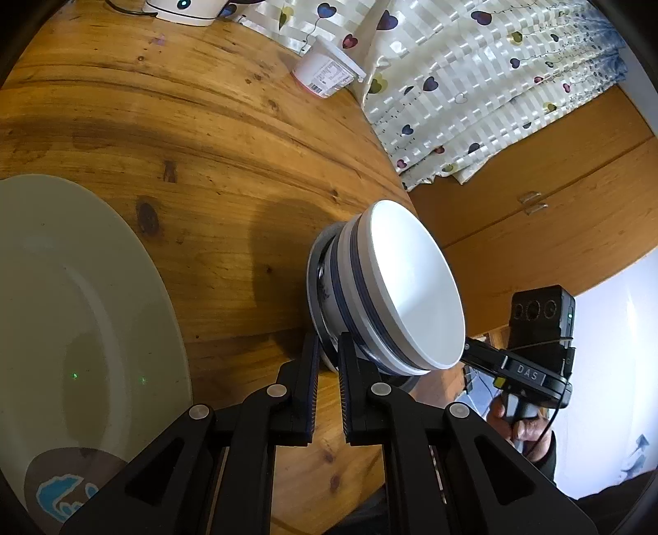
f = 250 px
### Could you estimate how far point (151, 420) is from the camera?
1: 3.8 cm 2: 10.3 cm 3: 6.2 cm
3

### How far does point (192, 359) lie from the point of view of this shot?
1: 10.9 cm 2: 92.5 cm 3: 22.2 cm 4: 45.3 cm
1

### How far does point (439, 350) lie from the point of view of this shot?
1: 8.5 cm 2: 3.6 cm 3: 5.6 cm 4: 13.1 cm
4

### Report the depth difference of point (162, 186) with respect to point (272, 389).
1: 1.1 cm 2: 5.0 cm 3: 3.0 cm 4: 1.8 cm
2

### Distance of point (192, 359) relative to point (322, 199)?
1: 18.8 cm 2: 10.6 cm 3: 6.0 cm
1

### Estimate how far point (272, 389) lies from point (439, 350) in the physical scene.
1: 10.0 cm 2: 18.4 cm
1

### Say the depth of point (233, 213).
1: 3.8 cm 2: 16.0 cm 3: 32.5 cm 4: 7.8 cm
2

